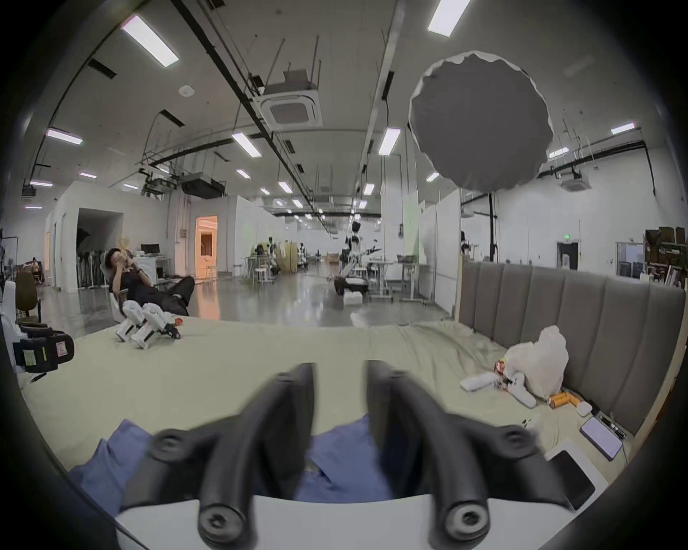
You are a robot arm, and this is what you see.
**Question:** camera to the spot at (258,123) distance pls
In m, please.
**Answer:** ~3.23m

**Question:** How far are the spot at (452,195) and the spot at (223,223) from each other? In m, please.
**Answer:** ~7.03m

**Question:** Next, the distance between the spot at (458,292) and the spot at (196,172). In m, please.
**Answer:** ~8.13m

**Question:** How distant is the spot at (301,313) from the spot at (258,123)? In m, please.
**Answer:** ~3.89m

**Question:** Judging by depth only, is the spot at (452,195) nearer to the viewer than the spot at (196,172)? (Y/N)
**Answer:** Y

